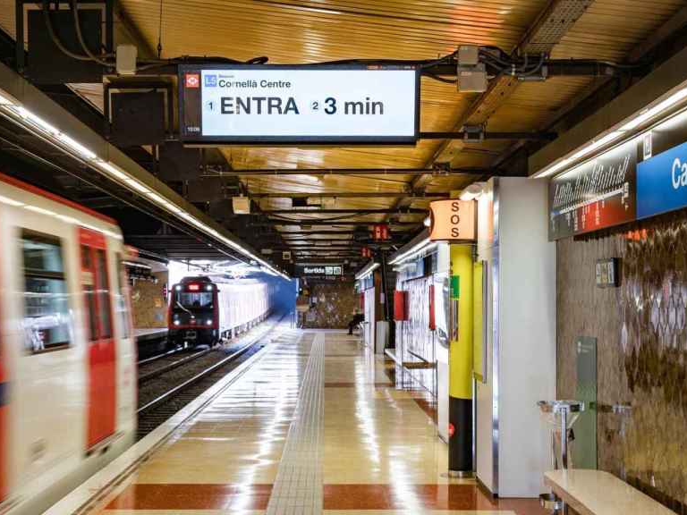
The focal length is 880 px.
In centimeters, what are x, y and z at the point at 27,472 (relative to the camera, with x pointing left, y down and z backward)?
(217, 148, -603)

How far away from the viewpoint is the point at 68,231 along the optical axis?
23.9ft

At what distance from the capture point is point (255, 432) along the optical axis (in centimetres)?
1103

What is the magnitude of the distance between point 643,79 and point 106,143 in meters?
4.58

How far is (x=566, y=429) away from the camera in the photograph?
6383mm

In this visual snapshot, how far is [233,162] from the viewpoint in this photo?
12540 mm

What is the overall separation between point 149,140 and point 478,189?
3054 mm

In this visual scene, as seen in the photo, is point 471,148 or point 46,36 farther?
point 471,148

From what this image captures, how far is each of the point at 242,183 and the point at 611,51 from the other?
9139 mm

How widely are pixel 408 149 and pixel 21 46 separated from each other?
5.73 meters

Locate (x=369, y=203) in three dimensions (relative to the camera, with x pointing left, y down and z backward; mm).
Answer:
(-518, -1066, -17421)

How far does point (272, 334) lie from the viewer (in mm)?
46025

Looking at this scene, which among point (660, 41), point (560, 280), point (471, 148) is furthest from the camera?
point (471, 148)

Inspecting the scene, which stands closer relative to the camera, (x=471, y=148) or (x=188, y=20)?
(x=188, y=20)

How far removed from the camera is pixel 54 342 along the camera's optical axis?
669cm

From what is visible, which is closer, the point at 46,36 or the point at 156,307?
the point at 46,36

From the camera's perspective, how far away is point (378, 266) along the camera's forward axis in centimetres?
2791

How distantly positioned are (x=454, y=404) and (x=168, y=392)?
33.0 feet

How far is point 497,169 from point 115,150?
5480mm

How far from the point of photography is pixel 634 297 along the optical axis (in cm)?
585

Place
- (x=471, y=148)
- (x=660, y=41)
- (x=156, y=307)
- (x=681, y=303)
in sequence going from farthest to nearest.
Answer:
(x=156, y=307) → (x=471, y=148) → (x=660, y=41) → (x=681, y=303)

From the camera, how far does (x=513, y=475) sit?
7364 millimetres

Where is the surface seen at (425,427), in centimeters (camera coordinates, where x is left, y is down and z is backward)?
(-105, 220, -1142)
